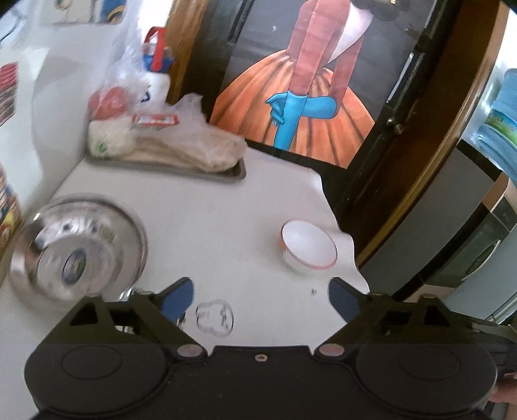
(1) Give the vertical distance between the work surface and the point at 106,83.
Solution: 12.5cm
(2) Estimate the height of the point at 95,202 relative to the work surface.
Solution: 3.0cm
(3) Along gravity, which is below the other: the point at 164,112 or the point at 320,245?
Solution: the point at 320,245
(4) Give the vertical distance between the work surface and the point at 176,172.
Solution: 0.0cm
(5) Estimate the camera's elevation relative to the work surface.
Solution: 23.7cm
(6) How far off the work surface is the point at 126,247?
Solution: 2.4cm
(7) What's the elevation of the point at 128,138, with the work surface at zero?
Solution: 5.4cm
